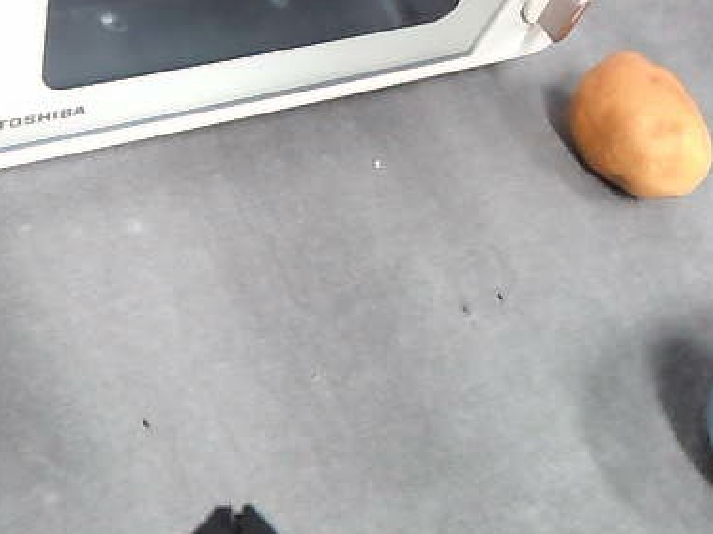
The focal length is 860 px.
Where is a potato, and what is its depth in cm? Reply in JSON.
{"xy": [639, 126], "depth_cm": 50.6}
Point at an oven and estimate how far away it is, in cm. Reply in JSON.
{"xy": [239, 0], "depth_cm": 48.5}
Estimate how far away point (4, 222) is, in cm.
42.4
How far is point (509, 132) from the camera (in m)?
0.537
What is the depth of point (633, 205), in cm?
54.0
